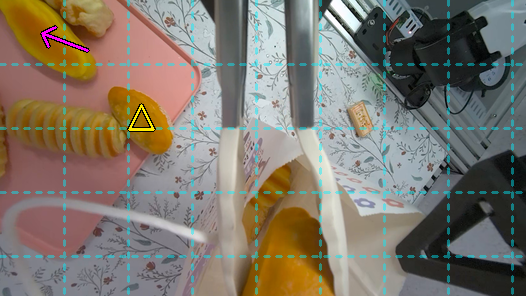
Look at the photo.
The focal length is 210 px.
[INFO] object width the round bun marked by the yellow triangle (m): 0.061
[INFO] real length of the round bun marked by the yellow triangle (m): 0.113
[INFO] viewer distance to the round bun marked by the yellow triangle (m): 0.297
